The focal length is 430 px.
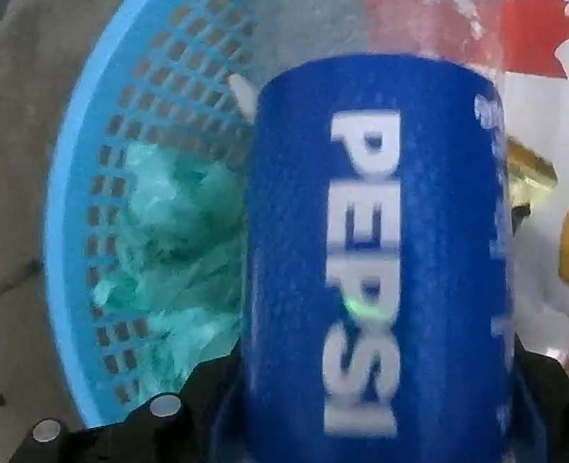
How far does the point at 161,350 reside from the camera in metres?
0.147

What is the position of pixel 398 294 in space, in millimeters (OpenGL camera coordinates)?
(18, -10, -67)

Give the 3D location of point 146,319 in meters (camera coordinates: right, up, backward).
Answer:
(-0.051, -0.031, -0.149)

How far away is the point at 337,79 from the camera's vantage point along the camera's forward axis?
0.073 meters

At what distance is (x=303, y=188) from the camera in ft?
0.246

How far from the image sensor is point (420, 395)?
65mm

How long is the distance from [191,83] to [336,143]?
9.1cm

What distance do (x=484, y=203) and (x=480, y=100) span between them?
20 mm

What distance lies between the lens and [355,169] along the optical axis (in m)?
0.071

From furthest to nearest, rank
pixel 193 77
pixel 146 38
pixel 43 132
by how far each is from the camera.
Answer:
1. pixel 43 132
2. pixel 193 77
3. pixel 146 38

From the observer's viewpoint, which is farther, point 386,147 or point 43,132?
point 43,132

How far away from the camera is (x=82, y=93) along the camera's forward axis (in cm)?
12.0

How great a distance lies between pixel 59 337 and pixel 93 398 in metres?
0.023

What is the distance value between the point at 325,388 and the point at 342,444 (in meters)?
0.010

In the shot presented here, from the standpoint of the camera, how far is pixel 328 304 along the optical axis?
7.0 centimetres

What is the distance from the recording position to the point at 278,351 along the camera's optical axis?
0.246 feet

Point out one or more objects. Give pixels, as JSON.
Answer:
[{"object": "clear Pepsi bottle", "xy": [371, 242]}, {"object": "crumpled green plastic bag", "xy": [167, 229]}]
